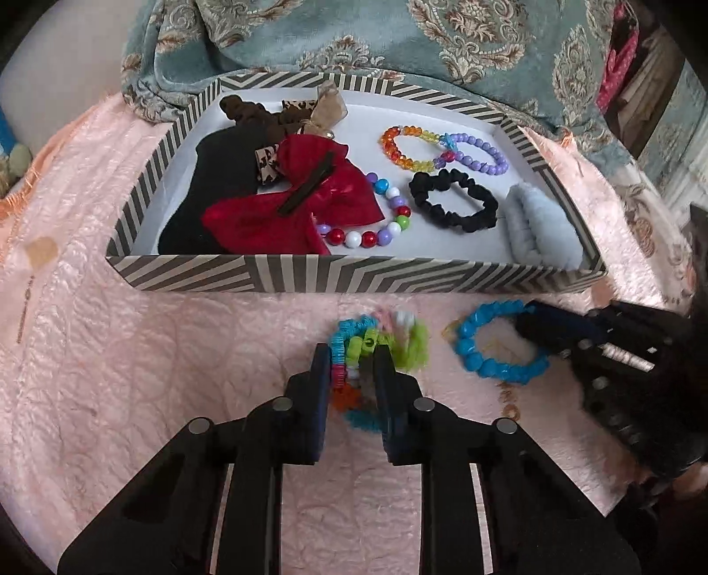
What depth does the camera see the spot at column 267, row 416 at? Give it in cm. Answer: Roughly 7.2 cm.
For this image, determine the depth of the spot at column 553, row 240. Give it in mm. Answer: The spot at column 553, row 240 sits about 145 mm away.
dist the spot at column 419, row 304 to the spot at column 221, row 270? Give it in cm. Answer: ~10.1 cm
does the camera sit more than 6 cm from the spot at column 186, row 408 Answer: yep
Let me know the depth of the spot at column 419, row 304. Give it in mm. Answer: It's roughly 144 mm from the lens.
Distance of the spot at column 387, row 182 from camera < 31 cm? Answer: yep
